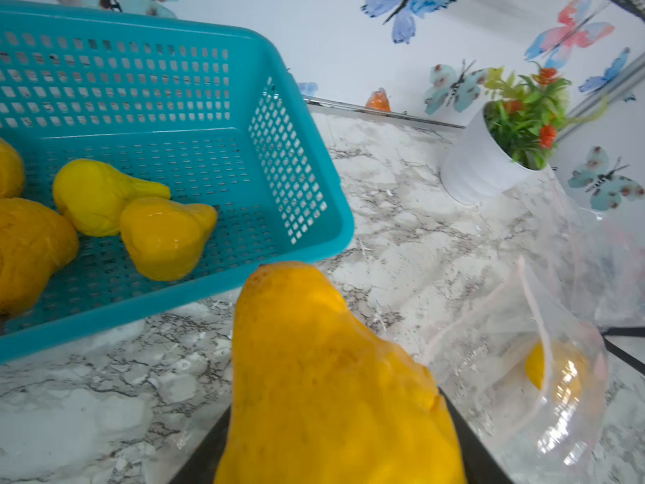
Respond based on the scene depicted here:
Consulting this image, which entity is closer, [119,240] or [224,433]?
[224,433]

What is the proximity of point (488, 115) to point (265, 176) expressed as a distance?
35.1cm

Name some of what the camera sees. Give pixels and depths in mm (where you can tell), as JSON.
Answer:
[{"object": "teal basket", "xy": [308, 138], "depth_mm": 274}, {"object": "yellow pear", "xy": [329, 369]}]

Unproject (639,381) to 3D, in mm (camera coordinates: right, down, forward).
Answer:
(568, 233, 464)

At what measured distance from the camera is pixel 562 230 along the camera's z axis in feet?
1.874

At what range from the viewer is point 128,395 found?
0.767 feet

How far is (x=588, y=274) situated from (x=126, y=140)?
2.673ft

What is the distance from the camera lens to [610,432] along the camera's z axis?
15.58 inches

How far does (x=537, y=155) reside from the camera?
36.9 cm

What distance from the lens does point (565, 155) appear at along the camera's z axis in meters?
0.667

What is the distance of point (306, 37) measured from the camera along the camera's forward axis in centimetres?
39.9

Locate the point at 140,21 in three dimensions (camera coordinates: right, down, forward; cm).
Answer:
(-16.8, -19.1, 25.9)

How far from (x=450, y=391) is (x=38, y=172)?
50.7 cm

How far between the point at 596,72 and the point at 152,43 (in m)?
0.803

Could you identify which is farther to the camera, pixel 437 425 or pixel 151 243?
pixel 151 243

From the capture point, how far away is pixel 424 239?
0.421 metres

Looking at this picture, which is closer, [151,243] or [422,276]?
[151,243]

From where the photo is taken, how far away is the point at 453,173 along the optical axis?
451 millimetres
